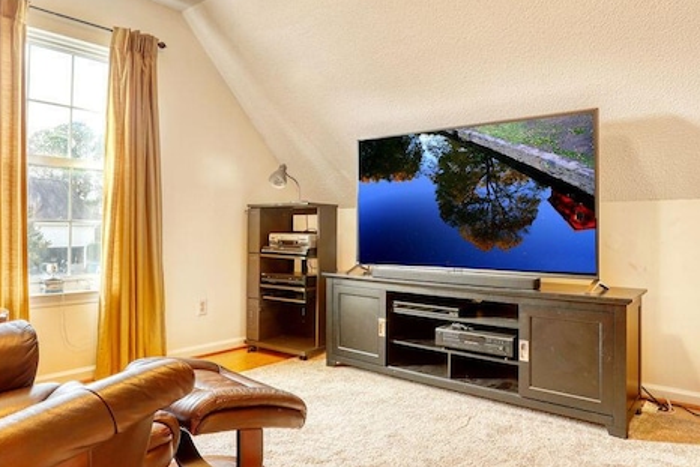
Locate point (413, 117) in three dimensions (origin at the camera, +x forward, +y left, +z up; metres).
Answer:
(3.54, -0.43, 0.80)

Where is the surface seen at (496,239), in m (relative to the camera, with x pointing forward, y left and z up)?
(3.03, -0.83, -0.03)

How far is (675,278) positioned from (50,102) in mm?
3813

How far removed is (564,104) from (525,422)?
174 centimetres

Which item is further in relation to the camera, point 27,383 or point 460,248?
point 460,248

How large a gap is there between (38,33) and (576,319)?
11.1 ft

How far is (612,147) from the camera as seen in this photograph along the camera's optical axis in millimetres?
3002

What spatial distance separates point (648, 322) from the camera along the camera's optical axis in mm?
3123

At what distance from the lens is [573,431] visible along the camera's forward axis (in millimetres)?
2569

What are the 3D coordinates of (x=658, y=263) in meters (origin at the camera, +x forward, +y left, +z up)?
(3.07, -1.74, -0.17)

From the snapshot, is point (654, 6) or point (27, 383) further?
point (654, 6)

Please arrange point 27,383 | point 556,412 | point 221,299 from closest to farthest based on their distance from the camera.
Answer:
1. point 27,383
2. point 556,412
3. point 221,299

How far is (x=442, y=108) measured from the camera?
3.39 m

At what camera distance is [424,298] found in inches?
132

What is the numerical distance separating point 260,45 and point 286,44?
233 millimetres

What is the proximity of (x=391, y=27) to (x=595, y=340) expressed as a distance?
2029 mm

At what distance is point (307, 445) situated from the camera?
2291 millimetres

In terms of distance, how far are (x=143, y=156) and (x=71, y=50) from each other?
2.59 ft

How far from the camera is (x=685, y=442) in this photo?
2.49 m

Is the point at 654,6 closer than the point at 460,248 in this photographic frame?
Yes

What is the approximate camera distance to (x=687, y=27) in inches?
95.3

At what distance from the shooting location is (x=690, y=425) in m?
2.70

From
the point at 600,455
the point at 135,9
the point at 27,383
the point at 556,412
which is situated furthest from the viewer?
the point at 135,9
